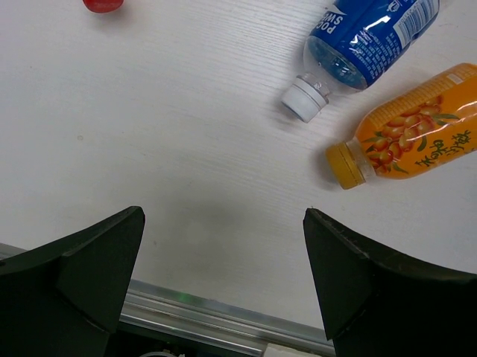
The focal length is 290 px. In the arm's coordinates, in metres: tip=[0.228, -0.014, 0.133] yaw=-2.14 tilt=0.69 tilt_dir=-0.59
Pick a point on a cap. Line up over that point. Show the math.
Cap: pixel (305, 100)
Going straight down, the gripper lands at: (225, 174)
Error right in the image ~ 0.059 m
Error up in the image ~ 0.062 m
Image right, in the arm's axes = (cos(yaw), sin(yaw)) = (cos(-2.14), sin(-2.14)) = (-0.539, -0.842)
Image up, in the arm's axes = (-sin(yaw), cos(yaw)) = (0.842, -0.539)
Move = error right * image right + error up * image up = 0.059 * (-0.539, -0.842) + 0.062 * (0.842, -0.539) = (0.020, -0.083) m
Target = tip + move = (0.228, -0.014) + (0.020, -0.083) = (0.248, -0.097) m
Length of the move = sqrt(0.020**2 + (-0.083)**2) = 0.085 m
Lined up already (within 0.02 m)? 0.085 >= 0.02, so no
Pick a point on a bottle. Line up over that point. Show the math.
Bottle: pixel (422, 129)
Going straight down, the gripper lands at: (225, 174)
Error right in the image ~ 0.136 m
Error up in the image ~ 0.042 m
Image right, in the arm's axes = (cos(yaw), sin(yaw)) = (cos(-2.14), sin(-2.14)) = (-0.539, -0.842)
Image up, in the arm's axes = (-sin(yaw), cos(yaw)) = (0.842, -0.539)
Move = error right * image right + error up * image up = 0.136 * (-0.539, -0.842) + 0.042 * (0.842, -0.539) = (-0.038, -0.137) m
Target = tip + move = (0.228, -0.014) + (-0.038, -0.137) = (0.190, -0.151) m
Length of the move = sqrt((-0.038)**2 + (-0.137)**2) = 0.142 m
Lined up already (within 0.02 m)? 0.142 >= 0.02, so no
